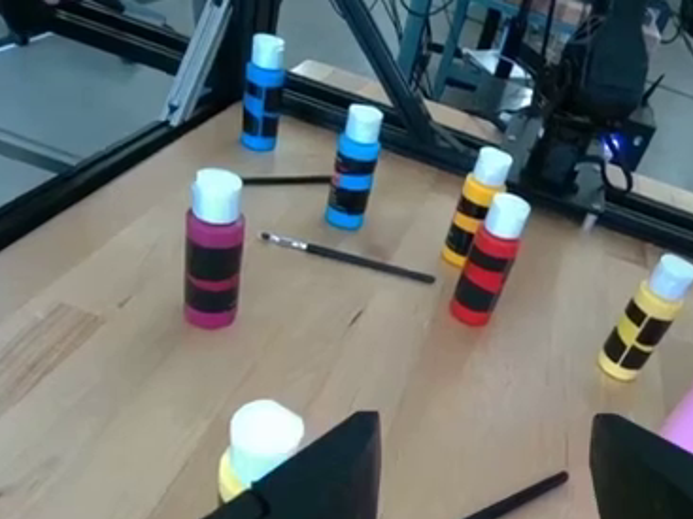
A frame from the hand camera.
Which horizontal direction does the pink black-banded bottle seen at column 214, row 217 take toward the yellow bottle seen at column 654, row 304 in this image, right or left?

right

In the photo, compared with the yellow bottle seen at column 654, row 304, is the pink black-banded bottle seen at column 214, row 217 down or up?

up

